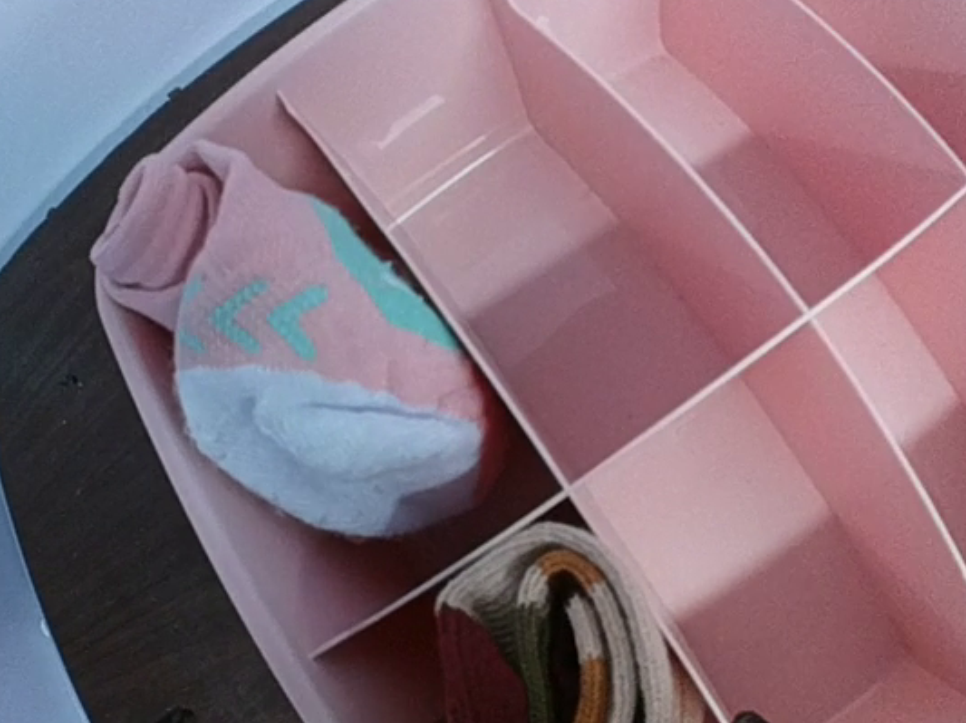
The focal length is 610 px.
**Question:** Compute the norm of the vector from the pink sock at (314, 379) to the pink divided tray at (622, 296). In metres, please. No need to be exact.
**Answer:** roughly 0.11 m

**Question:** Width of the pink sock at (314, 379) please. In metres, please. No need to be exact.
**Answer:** roughly 0.05 m

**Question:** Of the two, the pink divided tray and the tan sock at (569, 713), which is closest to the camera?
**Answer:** the tan sock

